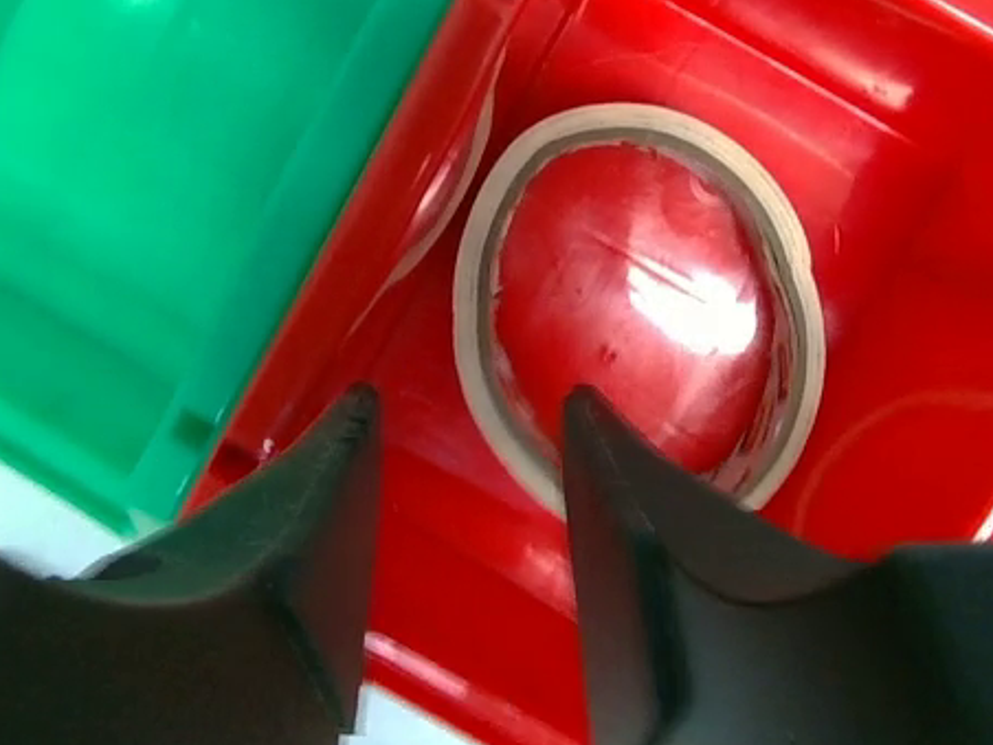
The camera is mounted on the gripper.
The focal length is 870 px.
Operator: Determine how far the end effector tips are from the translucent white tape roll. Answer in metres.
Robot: 0.077 m
